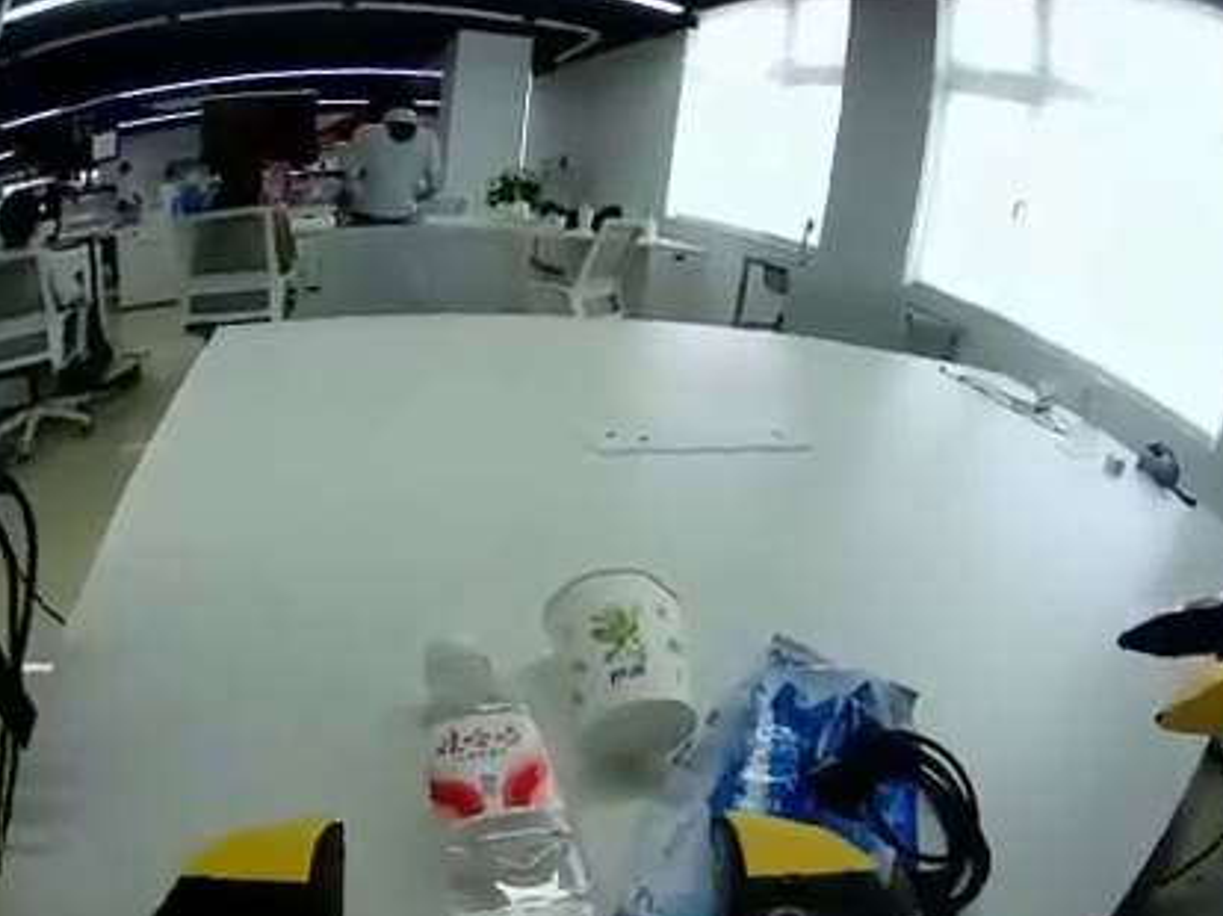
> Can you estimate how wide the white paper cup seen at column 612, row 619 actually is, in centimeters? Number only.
5.5
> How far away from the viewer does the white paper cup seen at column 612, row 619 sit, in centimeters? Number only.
29.5
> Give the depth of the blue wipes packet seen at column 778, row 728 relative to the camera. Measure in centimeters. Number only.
28.8
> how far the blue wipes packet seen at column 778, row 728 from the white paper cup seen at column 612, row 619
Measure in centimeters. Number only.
10.3
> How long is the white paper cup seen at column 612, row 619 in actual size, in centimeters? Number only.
9.3
